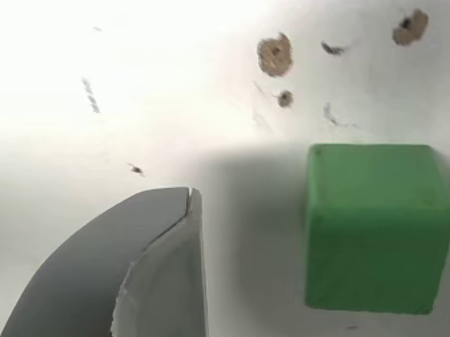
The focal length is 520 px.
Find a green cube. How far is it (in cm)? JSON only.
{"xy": [380, 200], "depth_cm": 14.4}
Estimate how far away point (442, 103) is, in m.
0.163
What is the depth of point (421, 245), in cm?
14.4
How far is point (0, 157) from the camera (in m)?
0.201
